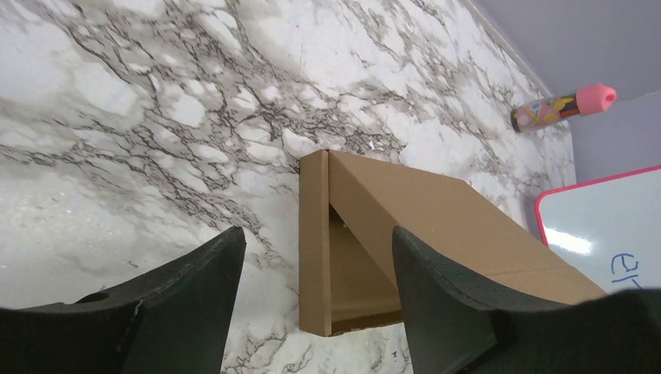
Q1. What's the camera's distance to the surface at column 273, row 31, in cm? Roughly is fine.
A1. 27cm

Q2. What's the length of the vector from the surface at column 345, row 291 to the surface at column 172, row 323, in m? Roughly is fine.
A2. 0.21m

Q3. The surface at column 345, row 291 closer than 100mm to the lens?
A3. no

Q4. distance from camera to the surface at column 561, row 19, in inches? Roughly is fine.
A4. 22in

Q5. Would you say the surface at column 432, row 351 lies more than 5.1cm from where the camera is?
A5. yes

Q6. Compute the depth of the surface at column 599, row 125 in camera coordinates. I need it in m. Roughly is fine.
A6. 0.78m

